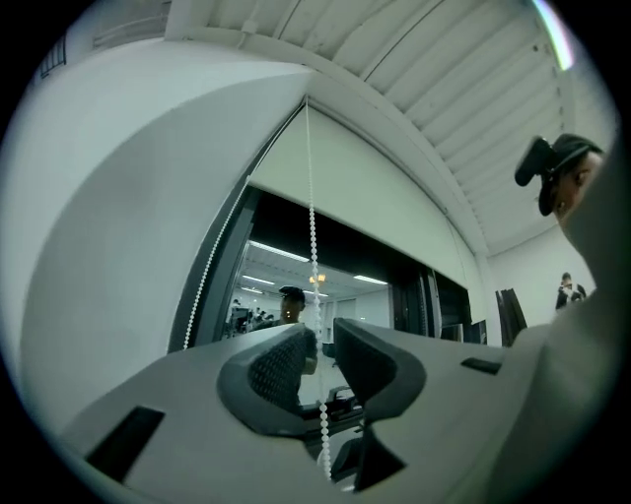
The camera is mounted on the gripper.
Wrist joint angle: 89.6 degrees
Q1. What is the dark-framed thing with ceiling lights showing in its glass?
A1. It is a window.

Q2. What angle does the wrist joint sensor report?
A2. The wrist joint sensor reports 89.6 degrees.

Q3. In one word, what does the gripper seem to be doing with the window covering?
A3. Adjusting

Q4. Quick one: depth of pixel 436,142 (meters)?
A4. 0.927

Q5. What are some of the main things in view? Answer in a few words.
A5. Window, blind, beaded chain, people, gripper fingers

